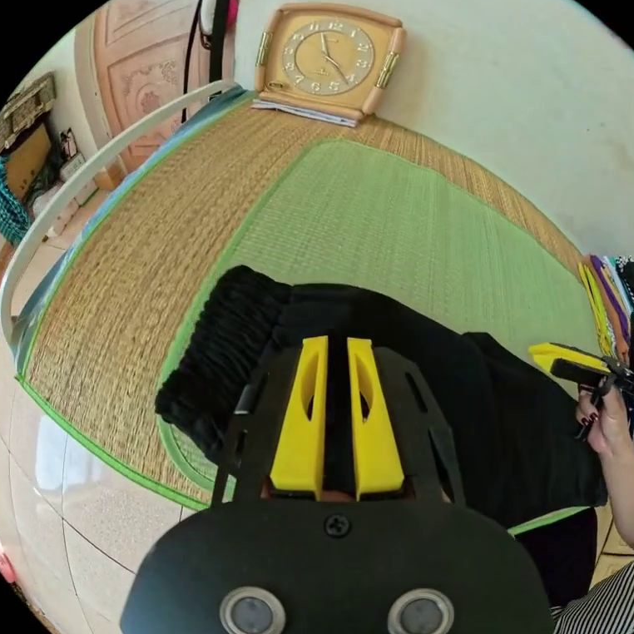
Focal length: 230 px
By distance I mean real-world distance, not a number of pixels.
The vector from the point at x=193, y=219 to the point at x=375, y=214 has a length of 13.0 in.
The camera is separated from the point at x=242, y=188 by 16.0 in.
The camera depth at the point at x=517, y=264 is 17.6 in.
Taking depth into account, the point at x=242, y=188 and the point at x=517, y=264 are 25.3 in apart.
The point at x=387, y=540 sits 1.4 in from the camera.
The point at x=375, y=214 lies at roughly 16.6 in from the camera.
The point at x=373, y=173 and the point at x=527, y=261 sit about 18.2 in from each other.
